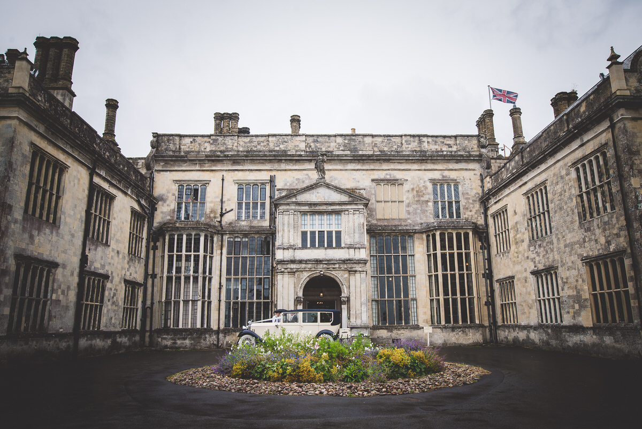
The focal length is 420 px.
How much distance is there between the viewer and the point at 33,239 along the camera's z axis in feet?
45.9

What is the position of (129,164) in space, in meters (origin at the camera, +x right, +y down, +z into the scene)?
(-9.88, -2.56, 21.53)

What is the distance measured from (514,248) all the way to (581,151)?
6422 millimetres

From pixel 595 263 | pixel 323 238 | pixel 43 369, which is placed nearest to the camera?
pixel 43 369

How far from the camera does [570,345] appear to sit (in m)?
16.4

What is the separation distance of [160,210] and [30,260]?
1058cm

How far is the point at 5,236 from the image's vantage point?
12.7 meters

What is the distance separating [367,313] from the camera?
20828 millimetres

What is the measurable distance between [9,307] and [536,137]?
21513mm

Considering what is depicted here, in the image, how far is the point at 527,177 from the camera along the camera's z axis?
781 inches

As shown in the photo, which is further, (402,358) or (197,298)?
(197,298)

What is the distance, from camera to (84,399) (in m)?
8.09

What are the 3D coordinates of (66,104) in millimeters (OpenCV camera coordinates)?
(-10972, -4753, 18031)

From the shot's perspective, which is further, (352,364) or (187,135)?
(187,135)

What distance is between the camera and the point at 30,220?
548 inches

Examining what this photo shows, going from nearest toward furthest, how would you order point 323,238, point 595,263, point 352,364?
point 352,364 < point 595,263 < point 323,238

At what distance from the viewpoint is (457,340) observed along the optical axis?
22078 mm

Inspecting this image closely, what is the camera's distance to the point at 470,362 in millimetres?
14336

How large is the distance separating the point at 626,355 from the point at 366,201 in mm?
12528

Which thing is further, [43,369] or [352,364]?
[43,369]

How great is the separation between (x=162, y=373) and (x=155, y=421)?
6413 millimetres

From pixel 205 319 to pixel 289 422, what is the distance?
16.9 metres

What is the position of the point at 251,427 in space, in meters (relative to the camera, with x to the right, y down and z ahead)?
(-1.02, 3.11, 6.13)
